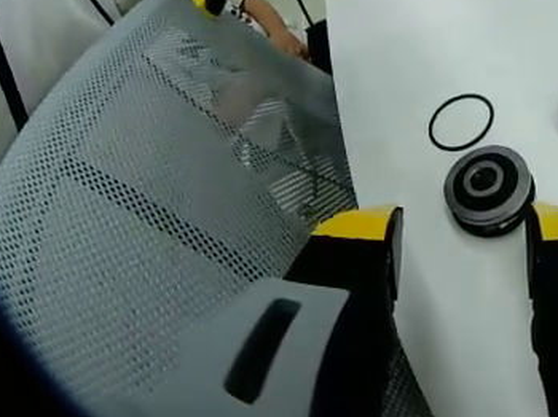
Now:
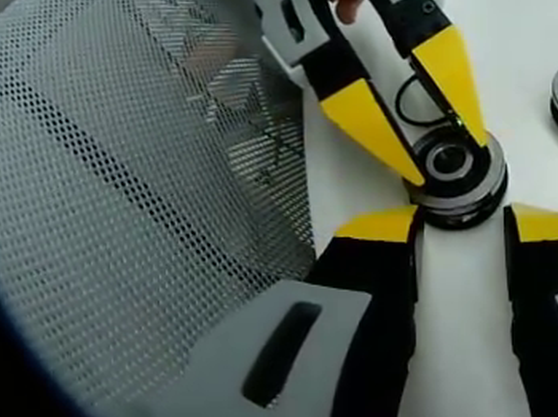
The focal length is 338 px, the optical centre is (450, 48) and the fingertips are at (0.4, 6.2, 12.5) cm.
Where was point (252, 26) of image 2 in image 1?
[272, 68]
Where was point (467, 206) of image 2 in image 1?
[503, 216]
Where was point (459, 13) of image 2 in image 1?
[472, 40]
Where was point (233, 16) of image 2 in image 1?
[253, 62]
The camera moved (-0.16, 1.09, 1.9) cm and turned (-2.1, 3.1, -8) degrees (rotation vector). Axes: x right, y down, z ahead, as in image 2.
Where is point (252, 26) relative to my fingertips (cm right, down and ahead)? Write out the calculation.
Same point in image 1: (272, 68)
Lens distortion: too large to triangulate
Estimated depth ≈ 24.9 cm
Right of the camera ≈ -16.6 cm
Down from the camera ≈ -1.9 cm
From the fingertips = (right, down, depth) - fingertips = (-16.6, -1.9, 24.9) - (0.4, 6.2, 12.5) = (-17.0, -8.1, 12.4) cm
Would closing now pinch that exact spot? no
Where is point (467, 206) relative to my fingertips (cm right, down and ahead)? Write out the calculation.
Same point in image 1: (503, 216)
Lens distortion: too large to triangulate
Estimated depth ≈ 11.2 cm
Right of the camera ≈ 0.6 cm
Down from the camera ≈ 5.7 cm
From the fingertips = (right, down, depth) - fingertips = (0.6, 5.7, 11.2) - (0.4, 6.2, 12.5) = (0.2, -0.5, -1.3) cm
Would closing now pinch that exact spot? yes
